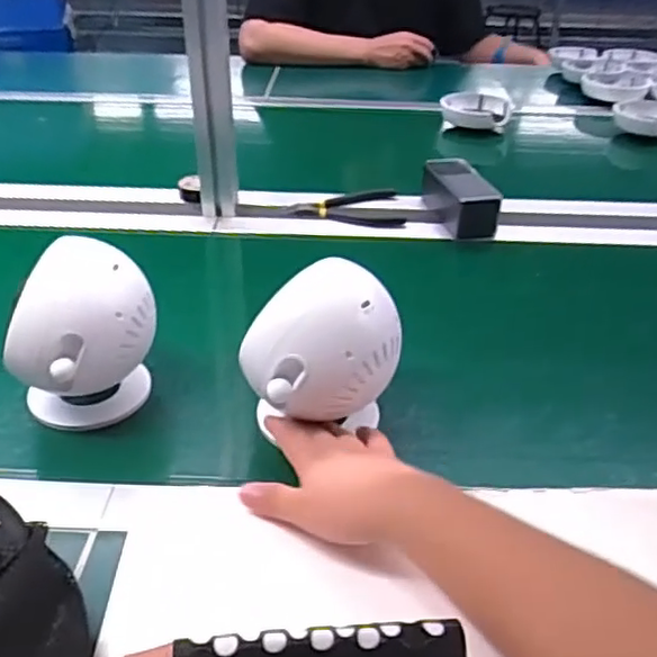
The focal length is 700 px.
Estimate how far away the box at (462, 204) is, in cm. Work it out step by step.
Edges: (461, 159), (461, 240)
True size parallel to the image plane ≈ 9.8 cm
Size in the image = 240 - 159 = 81 px
Depth = focal length × true size / size in the image = 700 × 9.8 / 81 = 84.7 cm
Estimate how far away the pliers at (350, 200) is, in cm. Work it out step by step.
Edges: (287, 208), (405, 221)
True size parallel to the image plane ≈ 14.9 cm
Size in the image = √((405 - 287)² + (221 - 208)²) = 119 px
Depth = focal length × true size / size in the image = 700 × 14.9 / 119 = 87.6 cm
